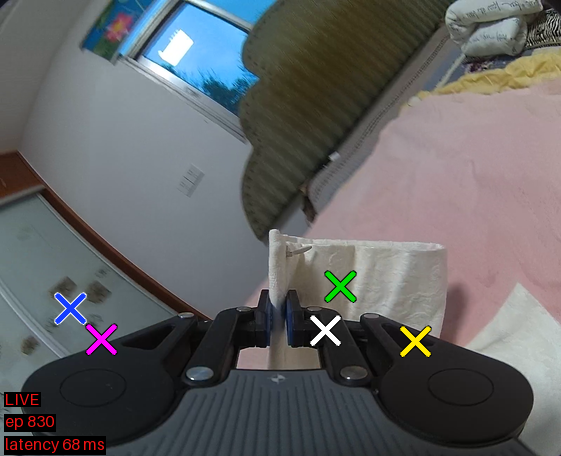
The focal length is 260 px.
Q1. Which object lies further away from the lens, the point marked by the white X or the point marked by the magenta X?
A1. the point marked by the magenta X

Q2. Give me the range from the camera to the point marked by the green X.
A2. 15.4 centimetres

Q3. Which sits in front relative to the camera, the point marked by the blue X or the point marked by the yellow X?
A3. the point marked by the yellow X

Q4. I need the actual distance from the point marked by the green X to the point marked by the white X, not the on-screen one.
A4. 7.6 centimetres

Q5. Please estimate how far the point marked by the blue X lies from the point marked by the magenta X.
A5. 25.8 centimetres

